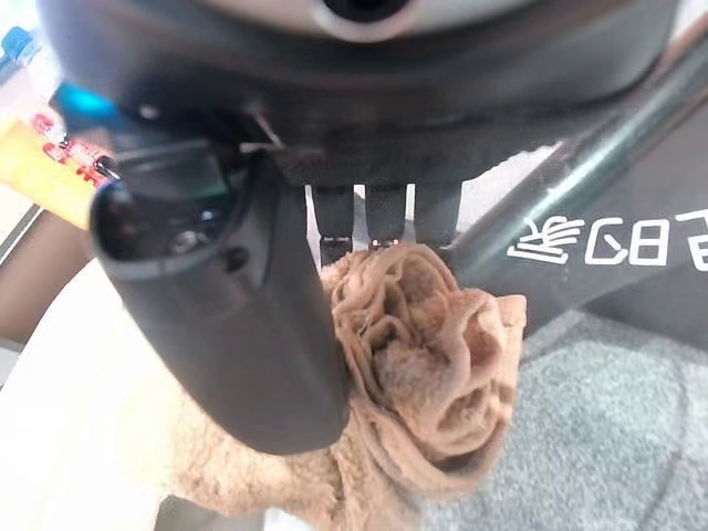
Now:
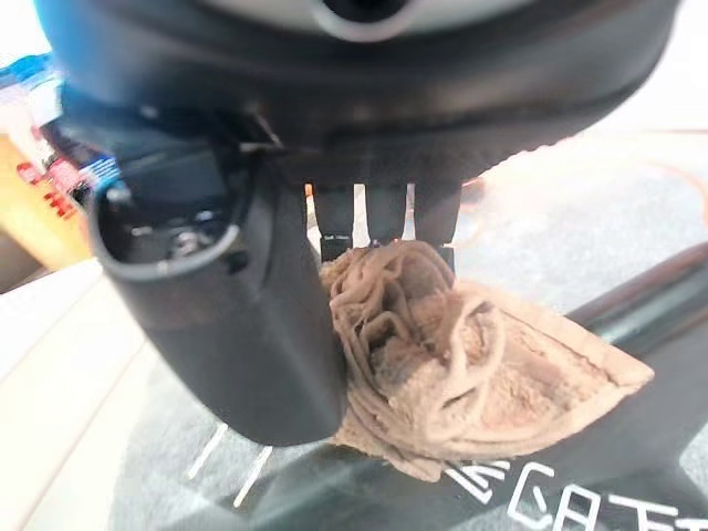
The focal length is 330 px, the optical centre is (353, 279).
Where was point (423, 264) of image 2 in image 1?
moved
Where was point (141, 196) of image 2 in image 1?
on the gripper
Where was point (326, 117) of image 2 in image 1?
on the gripper
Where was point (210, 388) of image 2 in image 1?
on the gripper
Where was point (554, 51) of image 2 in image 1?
on the gripper
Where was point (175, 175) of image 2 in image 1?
on the gripper
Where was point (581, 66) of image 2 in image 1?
on the gripper
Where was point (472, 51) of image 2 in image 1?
on the gripper
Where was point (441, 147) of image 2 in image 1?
on the gripper
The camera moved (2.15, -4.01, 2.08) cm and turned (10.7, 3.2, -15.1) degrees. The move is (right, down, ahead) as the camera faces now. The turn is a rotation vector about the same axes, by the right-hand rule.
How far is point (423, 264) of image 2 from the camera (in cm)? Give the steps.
Same point in image 1: it moved, so can't triangulate
Depth ≈ 9.9 cm
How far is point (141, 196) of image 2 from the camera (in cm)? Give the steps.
Same point in image 1: it moves with the camera, so can't triangulate
Depth ≈ 5.4 cm
